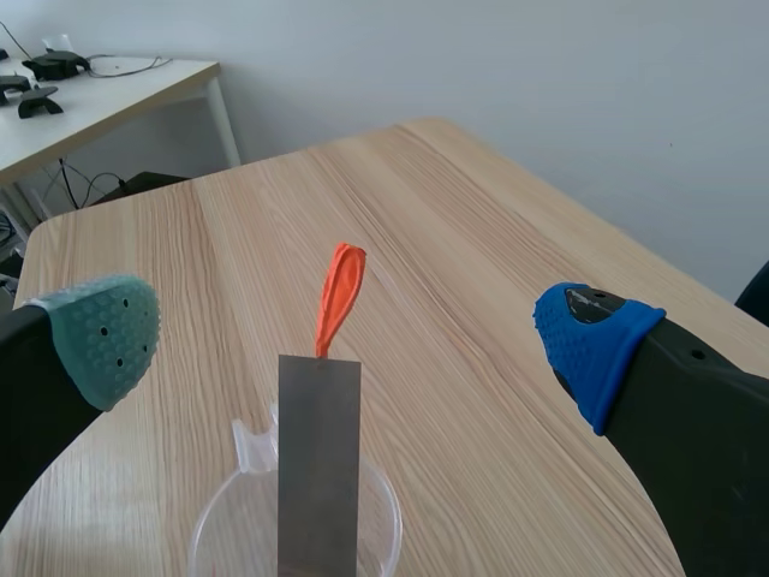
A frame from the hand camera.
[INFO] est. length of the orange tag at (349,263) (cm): 5.7
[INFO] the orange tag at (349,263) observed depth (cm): 23.5
